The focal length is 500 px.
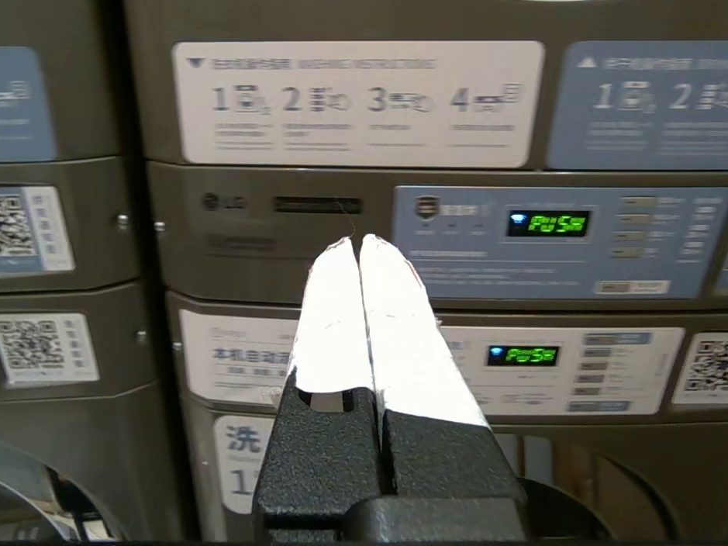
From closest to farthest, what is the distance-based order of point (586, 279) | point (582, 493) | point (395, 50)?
point (395, 50) → point (586, 279) → point (582, 493)

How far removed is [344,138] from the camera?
1.350 ft

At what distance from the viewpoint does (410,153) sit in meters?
0.417

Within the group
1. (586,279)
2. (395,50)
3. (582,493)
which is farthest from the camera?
(582,493)

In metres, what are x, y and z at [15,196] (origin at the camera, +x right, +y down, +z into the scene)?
(-0.323, -0.071, 0.437)

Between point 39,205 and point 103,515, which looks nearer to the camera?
point 39,205

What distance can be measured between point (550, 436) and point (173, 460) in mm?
453

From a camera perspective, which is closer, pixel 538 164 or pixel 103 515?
pixel 538 164

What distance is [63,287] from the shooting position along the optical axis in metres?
0.481

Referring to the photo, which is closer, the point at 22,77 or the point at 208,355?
the point at 22,77

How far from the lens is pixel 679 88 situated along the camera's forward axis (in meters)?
0.408

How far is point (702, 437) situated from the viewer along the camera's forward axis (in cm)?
57.6

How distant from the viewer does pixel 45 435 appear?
55.1cm

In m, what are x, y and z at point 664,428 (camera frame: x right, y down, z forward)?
(0.316, 0.165, 0.563)

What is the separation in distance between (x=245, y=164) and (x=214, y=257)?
9.4 centimetres

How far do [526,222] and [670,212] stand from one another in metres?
0.120

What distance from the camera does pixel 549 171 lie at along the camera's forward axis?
0.430 m

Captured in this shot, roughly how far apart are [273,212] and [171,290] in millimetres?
146

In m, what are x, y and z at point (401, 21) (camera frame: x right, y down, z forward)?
(0.027, -0.186, 0.377)

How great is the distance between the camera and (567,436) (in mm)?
555

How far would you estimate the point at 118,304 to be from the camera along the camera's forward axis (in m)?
0.509

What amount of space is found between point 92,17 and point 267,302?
29.2cm

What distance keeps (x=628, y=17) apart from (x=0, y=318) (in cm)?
62.0
